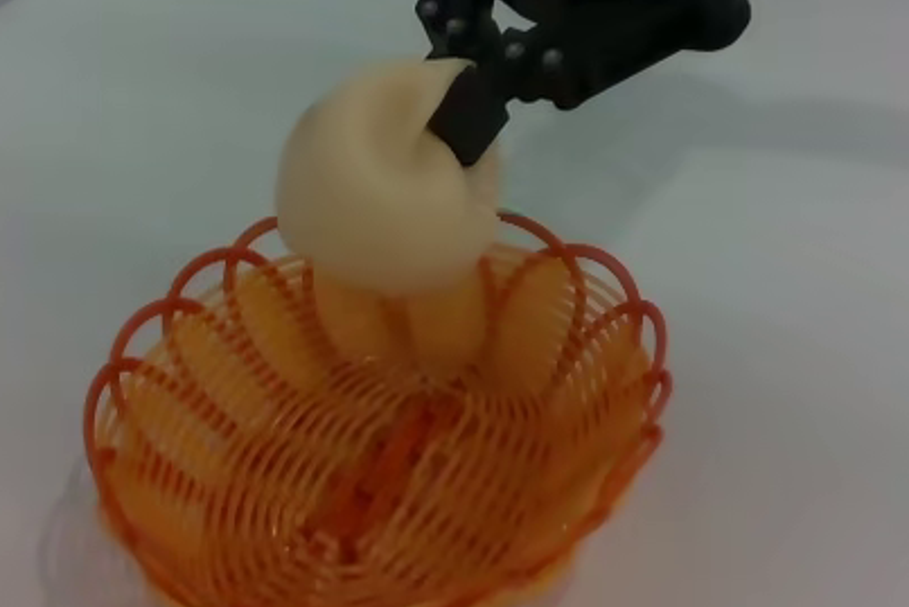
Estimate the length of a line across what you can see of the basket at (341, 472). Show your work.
Physical span ≈ 13.7 cm
Edges: (87, 449), (659, 438)
Apparent span = sqrt((659 - 87)^2 + (449 - 438)^2) = 572 px
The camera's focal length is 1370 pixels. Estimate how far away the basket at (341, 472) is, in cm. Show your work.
Depth = focal length * physical span / apparent span = 1370 * 13.7 / 572 = 32.8 cm
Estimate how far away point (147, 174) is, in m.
0.523
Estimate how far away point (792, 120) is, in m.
0.599
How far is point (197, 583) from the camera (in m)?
0.320
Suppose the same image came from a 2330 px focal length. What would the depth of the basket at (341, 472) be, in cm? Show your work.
Depth = focal length * physical span / apparent span = 2330 * 13.7 / 572 = 55.8 cm
